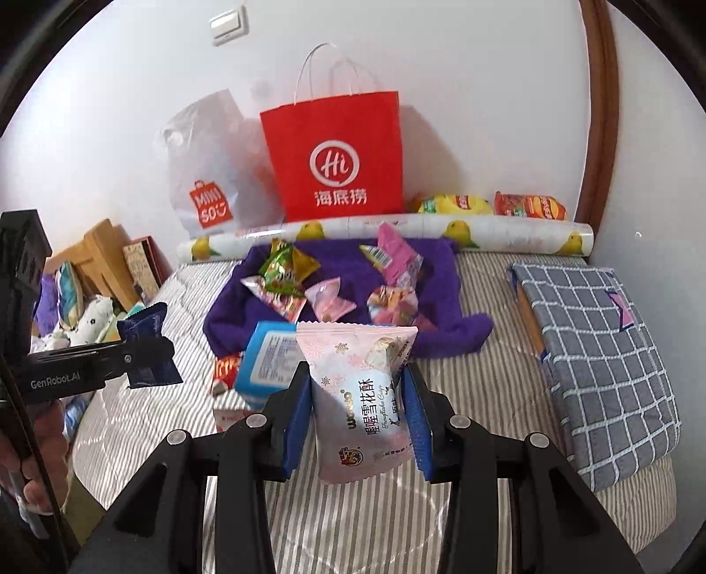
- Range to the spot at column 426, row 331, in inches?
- 11.6 in.
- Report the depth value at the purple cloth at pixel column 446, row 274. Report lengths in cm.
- 37.0 cm.
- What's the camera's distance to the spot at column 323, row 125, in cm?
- 36.8 cm.
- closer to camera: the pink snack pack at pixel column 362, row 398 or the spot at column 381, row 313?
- The pink snack pack at pixel column 362, row 398.
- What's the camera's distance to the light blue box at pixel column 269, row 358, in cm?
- 25.8 cm.
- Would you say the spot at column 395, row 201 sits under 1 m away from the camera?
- Yes.
